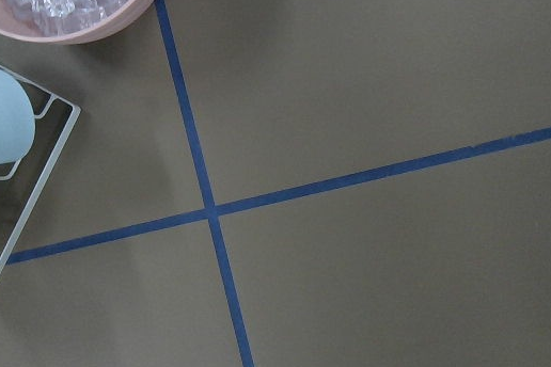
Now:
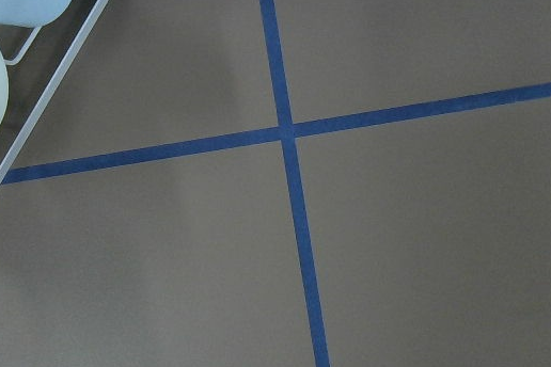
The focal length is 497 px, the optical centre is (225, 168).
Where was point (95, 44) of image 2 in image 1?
[67, 157]
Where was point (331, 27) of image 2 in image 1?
[237, 130]
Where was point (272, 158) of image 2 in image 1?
[202, 232]
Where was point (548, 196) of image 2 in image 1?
[422, 250]
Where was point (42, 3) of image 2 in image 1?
[11, 149]
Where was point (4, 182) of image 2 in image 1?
[8, 263]
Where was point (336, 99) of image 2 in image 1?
[246, 185]
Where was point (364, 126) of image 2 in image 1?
[269, 204]
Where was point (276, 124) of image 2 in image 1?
[202, 207]
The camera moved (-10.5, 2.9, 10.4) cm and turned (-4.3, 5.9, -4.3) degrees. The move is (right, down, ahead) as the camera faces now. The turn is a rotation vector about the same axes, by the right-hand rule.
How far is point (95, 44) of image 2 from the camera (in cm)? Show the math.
Match in image 1: (67, 157)
Lens distortion: small
With the camera's turn undone = (67, 157) rotated by (4.3, -5.9, 4.3) degrees = (10, 104)
Parallax in x = 10 - 95 = -85 px
Pixels from centre = 10 - 225 = -215 px
Depth = (focal length * move right - pixels from centre * move ahead) / parallax = (497 * (-10.5) - (-215) * 10.4) / (-85) = (-5218.5 - (-2236)) / (-85) = -2982.5 / (-85) = 35.1 cm
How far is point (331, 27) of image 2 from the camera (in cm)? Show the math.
Match in image 1: (237, 130)
Lens distortion: small
With the camera's turn undone = (237, 130) rotated by (4.3, -5.9, 4.3) degrees = (190, 91)
Parallax in x = 190 - 331 = -141 px
Pixels from centre = 190 - 225 = -35 px
Depth = (focal length * move right - pixels from centre * move ahead) / parallax = (497 * (-10.5) - (-35) * 10.4) / (-141) = (-5218.5 - (-364)) / (-141) = -4854.5 / (-141) = 34.4 cm
